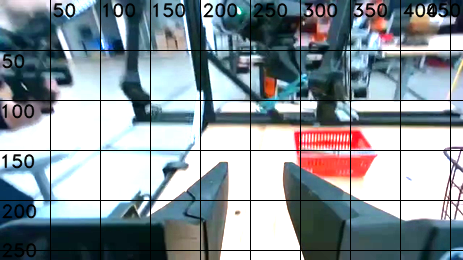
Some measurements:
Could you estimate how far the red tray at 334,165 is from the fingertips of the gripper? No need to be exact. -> About 398 millimetres.
